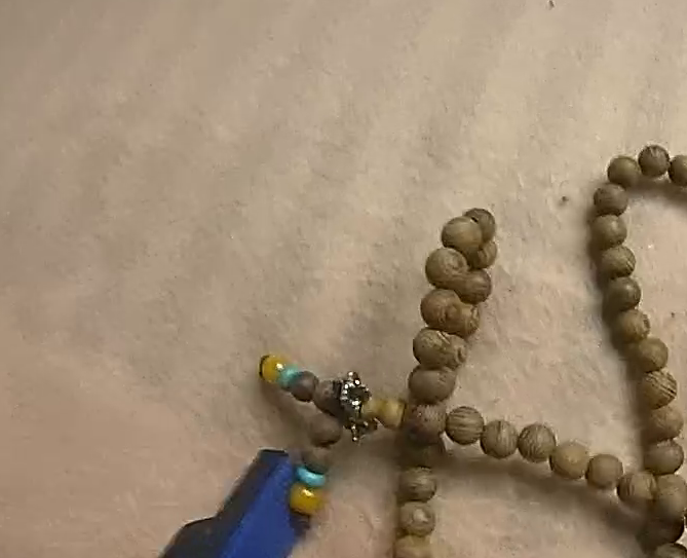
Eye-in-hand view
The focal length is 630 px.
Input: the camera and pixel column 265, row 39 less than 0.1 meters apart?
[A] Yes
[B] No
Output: B
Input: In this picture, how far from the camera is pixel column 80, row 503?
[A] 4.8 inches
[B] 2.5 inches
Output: A
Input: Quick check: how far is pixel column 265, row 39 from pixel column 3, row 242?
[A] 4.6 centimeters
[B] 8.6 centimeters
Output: B
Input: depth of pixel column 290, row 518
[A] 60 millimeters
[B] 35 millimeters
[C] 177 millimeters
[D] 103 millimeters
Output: D
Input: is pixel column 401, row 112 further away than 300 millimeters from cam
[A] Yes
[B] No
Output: B
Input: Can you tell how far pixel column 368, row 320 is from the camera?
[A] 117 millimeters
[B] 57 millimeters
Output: A
